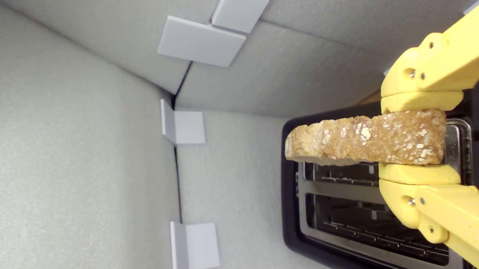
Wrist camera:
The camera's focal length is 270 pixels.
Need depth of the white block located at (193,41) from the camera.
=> 0.43 m
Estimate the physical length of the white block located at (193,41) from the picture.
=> 0.12 m
